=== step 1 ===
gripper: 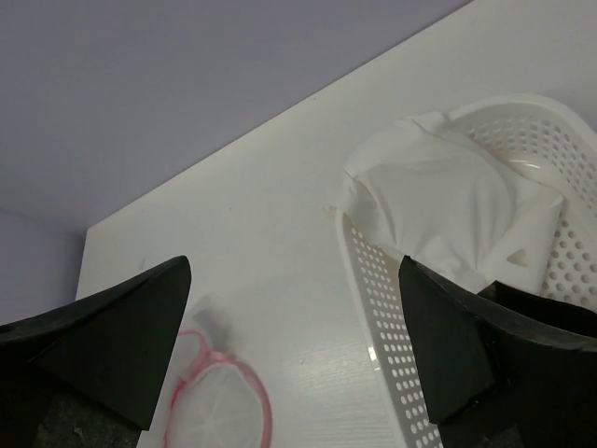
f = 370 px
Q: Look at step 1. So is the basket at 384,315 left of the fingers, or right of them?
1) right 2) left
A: 1
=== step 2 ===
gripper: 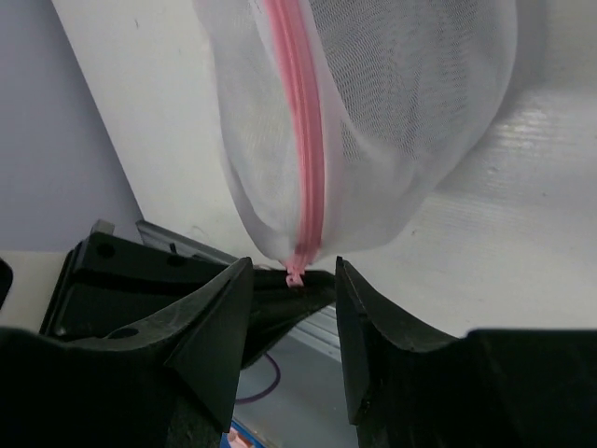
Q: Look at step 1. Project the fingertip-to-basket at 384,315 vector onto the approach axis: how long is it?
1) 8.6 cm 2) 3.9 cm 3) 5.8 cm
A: 1
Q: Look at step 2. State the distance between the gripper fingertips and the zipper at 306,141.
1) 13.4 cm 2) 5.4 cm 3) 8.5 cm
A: 2
